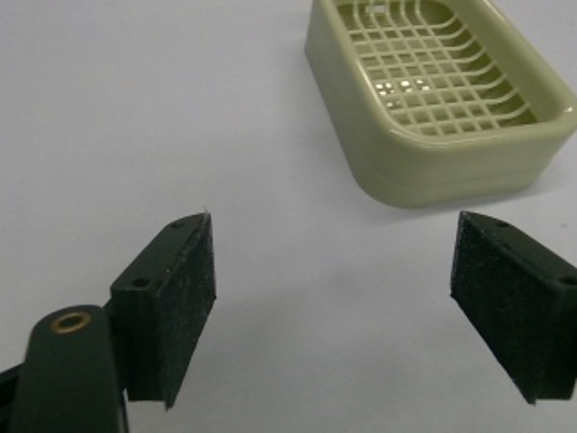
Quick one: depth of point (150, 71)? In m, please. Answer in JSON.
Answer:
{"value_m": 0.194}
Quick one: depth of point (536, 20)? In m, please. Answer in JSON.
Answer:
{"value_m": 0.239}
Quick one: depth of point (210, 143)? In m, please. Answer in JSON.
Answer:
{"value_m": 0.169}
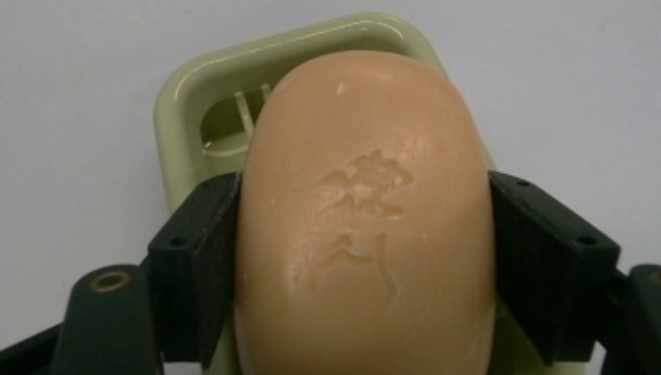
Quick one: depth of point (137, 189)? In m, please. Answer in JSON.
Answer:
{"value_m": 0.137}
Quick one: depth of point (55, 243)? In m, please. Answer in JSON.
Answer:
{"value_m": 0.131}
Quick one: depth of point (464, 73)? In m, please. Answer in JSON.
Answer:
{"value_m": 0.154}
